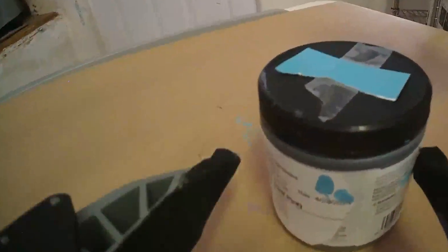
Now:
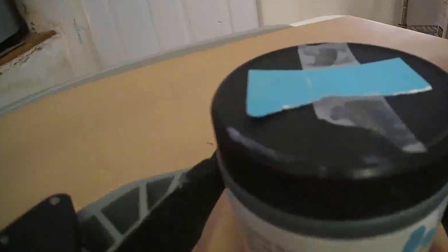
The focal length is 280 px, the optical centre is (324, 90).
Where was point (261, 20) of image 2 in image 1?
[259, 3]
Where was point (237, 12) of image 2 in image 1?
out of view
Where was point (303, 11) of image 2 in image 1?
out of view
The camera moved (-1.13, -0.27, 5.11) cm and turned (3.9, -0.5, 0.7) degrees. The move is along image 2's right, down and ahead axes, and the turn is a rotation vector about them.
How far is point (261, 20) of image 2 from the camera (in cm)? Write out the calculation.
In image 1: (259, 3)
Lens distortion: small
Without the rotation = (259, 3) rotated by (-3.9, 0.5, -0.7) degrees = (262, 24)
Shift in y = 24 - 20 = 4 px, too small to triangulate
Depth ≈ 110.1 cm
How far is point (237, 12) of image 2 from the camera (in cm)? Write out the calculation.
In image 1: out of view, so can't triangulate
Depth ≈ 110.4 cm
